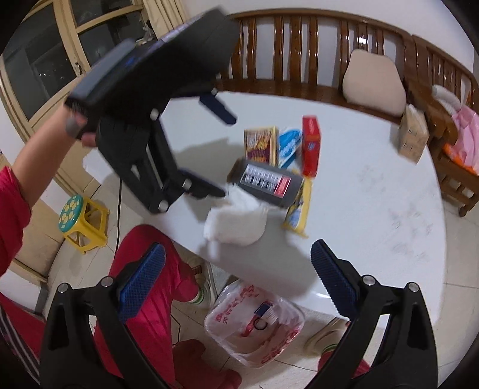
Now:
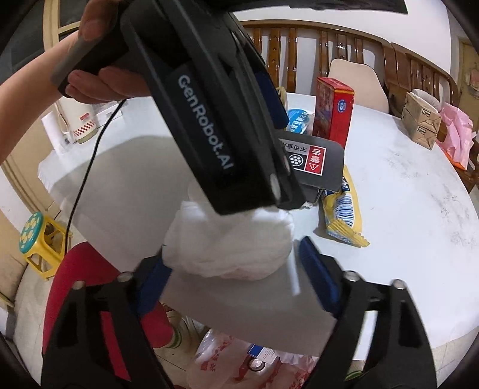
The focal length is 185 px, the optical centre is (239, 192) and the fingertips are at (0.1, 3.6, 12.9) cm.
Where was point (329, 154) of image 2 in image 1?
[291, 183]
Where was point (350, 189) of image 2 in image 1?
[303, 204]
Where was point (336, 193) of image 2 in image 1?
[294, 206]
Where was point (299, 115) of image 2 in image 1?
[294, 137]
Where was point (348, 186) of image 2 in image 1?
[302, 202]
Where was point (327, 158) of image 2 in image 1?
[289, 186]
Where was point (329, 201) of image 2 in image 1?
[290, 209]
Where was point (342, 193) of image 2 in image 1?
[298, 206]
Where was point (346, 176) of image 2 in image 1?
[305, 194]
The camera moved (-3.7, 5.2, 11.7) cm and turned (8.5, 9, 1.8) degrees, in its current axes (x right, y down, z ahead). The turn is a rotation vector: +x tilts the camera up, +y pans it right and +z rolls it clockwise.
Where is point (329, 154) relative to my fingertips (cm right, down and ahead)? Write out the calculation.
In image 1: (291, 183)
Lens distortion: too large to triangulate
Depth ≈ 12.7 cm
Right of the camera ≈ 6.8 cm
Down from the camera ≈ -2.9 cm
Offset = (right, down, depth) - fingertips = (6.8, -2.9, 12.7) - (0.1, 3.6, 12.9) = (6.7, -6.5, -0.2) cm
Between the fingers? no
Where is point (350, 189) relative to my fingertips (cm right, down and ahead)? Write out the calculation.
In image 1: (303, 204)
Lens distortion: too large to triangulate
Depth ≈ 12.4 cm
Right of the camera ≈ 8.5 cm
Down from the camera ≈ -0.2 cm
Offset = (right, down, depth) - fingertips = (8.5, -0.2, 12.4) - (0.1, 3.6, 12.9) = (8.4, -3.8, -0.5) cm
Between the fingers? no
